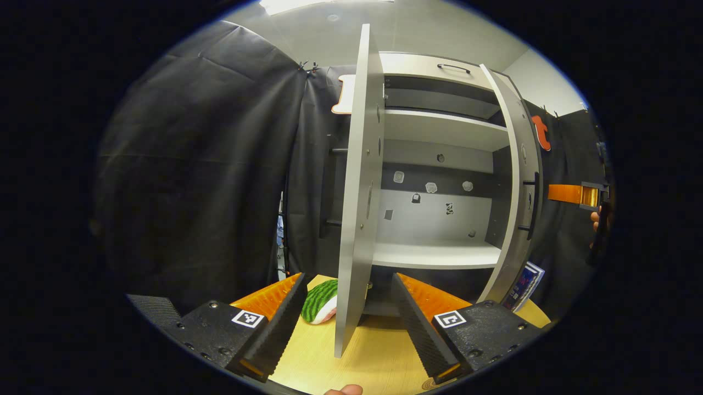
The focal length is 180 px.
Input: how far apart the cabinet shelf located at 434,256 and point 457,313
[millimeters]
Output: 435 mm.
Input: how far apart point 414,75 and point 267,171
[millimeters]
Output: 642 mm.
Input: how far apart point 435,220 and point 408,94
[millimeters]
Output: 539 mm.
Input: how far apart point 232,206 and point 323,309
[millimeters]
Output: 475 mm.
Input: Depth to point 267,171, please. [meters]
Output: 0.624 m.
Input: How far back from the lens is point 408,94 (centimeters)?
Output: 48.1 cm.
